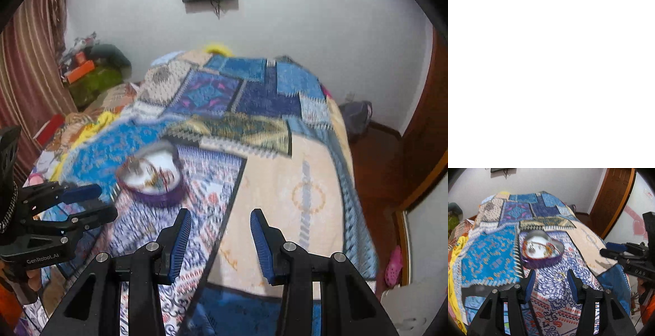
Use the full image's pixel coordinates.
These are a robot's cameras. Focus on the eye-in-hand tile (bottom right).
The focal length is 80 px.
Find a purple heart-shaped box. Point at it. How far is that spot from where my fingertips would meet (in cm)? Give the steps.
Where the fingertips would meet: pixel (551, 271), depth ~ 13.1 cm
Purple heart-shaped box: pixel (543, 261), depth ~ 15.8 cm
Forward = object depth - fingertip depth = 15.8 - 13.1 = 2.7 cm
Right of the fingertips ~ -1.6 cm
Down from the fingertips ~ -1.4 cm
Total distance = sqrt(forward**2 + right**2 + down**2) = sqrt(2.7**2 + (-1.6)**2 + (-1.4)**2) = 3.4 cm
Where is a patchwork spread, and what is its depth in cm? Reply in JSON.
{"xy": [490, 252], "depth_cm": 17.2}
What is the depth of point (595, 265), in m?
0.214
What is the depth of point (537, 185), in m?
0.987
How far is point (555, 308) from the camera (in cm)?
12.1
